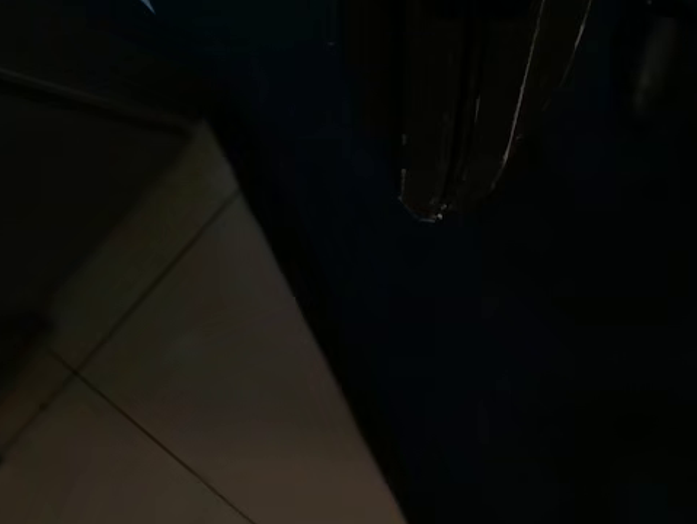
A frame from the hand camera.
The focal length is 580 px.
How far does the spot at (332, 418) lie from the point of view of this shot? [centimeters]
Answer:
79.5 cm
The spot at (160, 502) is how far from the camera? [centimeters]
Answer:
84.6 cm
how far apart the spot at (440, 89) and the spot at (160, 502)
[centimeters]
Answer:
90.0 cm
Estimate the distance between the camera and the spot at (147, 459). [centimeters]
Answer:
84.3 cm
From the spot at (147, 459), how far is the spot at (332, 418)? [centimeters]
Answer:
27.7 cm
